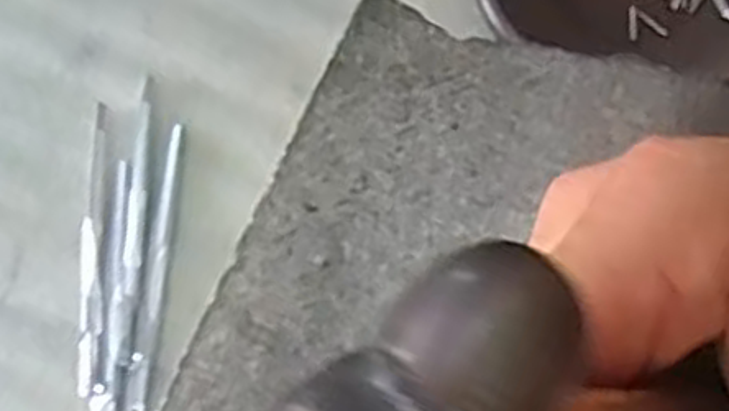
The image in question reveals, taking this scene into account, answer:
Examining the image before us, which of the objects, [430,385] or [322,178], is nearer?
[430,385]

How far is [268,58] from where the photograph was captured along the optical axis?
0.397 m

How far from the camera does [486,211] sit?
31.7 centimetres

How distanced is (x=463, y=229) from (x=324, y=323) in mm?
48

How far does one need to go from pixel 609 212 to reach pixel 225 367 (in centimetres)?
15.9

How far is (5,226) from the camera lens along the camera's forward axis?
0.366 m

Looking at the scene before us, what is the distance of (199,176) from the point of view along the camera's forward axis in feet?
1.242

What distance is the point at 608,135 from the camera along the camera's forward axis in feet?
1.076

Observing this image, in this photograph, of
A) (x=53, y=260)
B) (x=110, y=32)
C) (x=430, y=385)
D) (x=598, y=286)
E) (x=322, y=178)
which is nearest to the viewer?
(x=430, y=385)

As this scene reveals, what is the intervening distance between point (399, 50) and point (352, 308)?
82mm

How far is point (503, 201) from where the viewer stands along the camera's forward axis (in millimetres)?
318

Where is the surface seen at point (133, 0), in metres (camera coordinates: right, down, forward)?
(-0.084, -0.074, 0.405)

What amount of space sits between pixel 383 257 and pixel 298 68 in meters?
0.110

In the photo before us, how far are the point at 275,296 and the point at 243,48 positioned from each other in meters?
0.126

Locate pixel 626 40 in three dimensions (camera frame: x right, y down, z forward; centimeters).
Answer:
(9.2, -5.8, 39.9)

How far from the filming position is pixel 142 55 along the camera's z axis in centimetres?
39.5

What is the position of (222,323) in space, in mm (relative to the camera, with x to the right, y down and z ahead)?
(-39, 32, 300)

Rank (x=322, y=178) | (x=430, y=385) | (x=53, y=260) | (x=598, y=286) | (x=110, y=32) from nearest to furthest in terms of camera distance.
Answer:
(x=430, y=385), (x=598, y=286), (x=322, y=178), (x=53, y=260), (x=110, y=32)

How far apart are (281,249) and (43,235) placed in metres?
0.101

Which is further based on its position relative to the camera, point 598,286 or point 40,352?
point 40,352

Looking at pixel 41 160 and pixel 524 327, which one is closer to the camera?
pixel 524 327

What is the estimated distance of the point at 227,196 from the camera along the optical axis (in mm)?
377

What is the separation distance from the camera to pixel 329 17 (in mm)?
405
